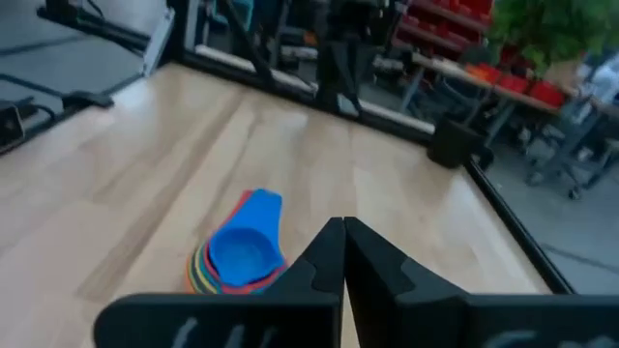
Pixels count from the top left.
Prompt: Which one is closer to the lens, the point at x=518, y=130 or the point at x=9, y=182, in this image?
Response: point at x=9, y=182

Prompt: How do the point at x=226, y=274 and the point at x=579, y=189 compare, which is closer to the camera?
Response: point at x=226, y=274

Prompt: What distance is the point at x=233, y=155 from the camera at? Answer in centimeters.
Response: 45.8

Prompt: Of the point at x=321, y=151 and the point at x=213, y=189, which has the smaller depth?
Response: point at x=213, y=189

Prompt: Can you estimate how far the point at x=518, y=130 is from the point at x=579, y=189? Answer in centimeters.
Response: 95.8

Prompt: need distance the point at x=226, y=274 to the point at x=213, y=189
Answer in centimeters.
Response: 18.0

Prompt: how far away is the point at x=321, y=151 from the point at x=233, y=155
Answer in centimeters.
Response: 16.7

